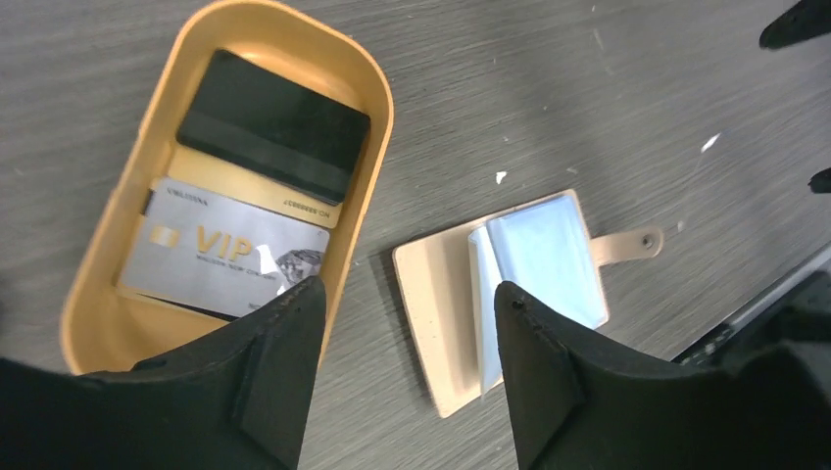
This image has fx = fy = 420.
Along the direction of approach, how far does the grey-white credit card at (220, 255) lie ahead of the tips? Approx. 1.7 inches.
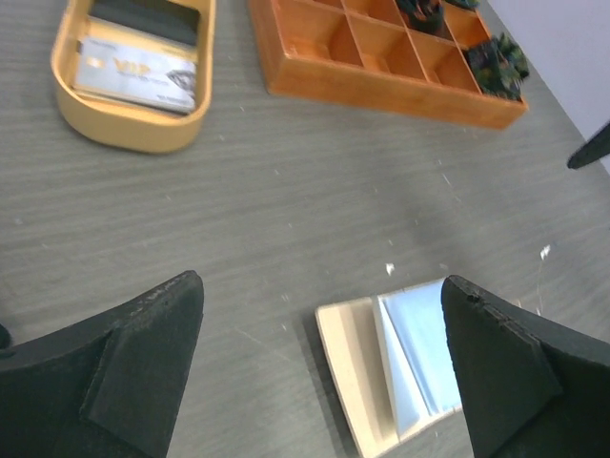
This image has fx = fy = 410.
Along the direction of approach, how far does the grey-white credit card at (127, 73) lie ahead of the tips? Approx. 8.7 inches.
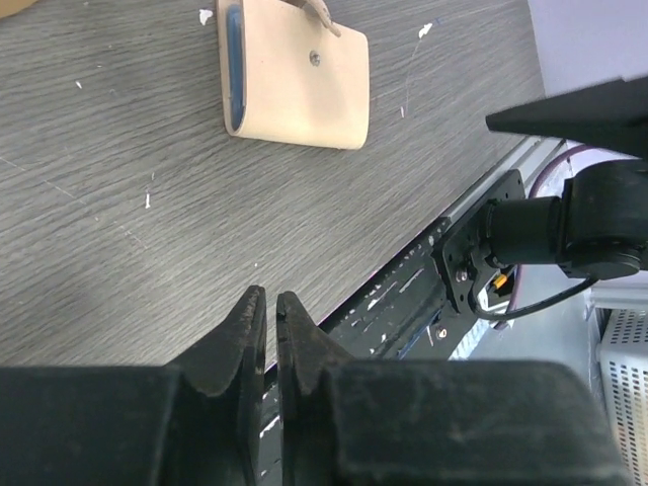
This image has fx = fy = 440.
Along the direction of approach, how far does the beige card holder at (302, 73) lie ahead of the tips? Approx. 5.9 inches.
